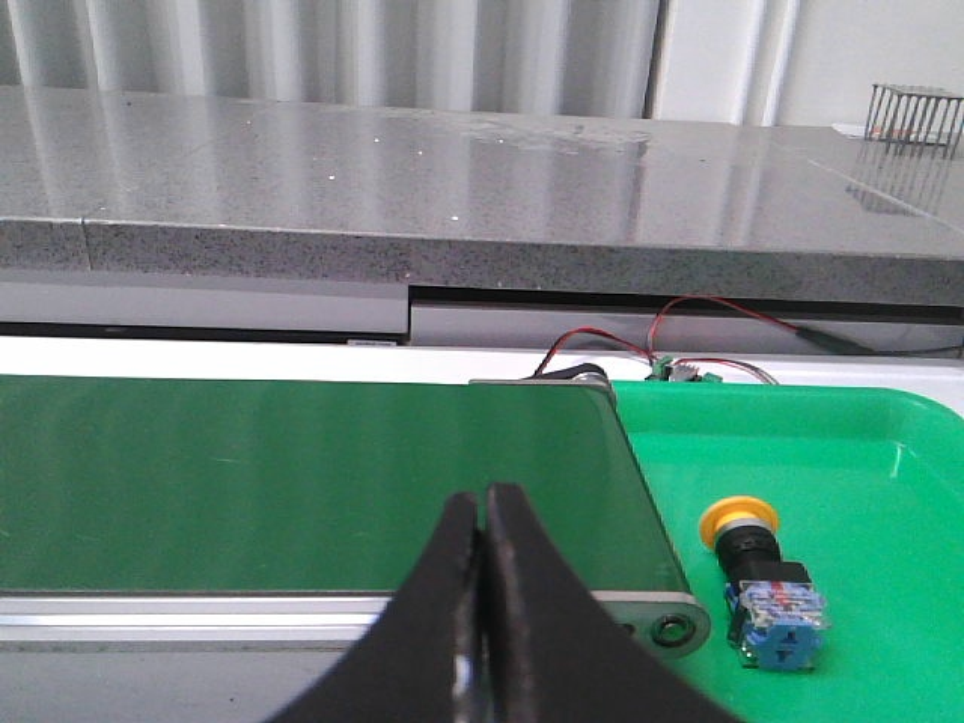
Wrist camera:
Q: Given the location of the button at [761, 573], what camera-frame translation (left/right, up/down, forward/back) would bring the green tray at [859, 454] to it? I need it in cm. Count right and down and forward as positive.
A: -11, 3, -14
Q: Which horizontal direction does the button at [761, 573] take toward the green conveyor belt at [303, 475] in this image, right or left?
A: left
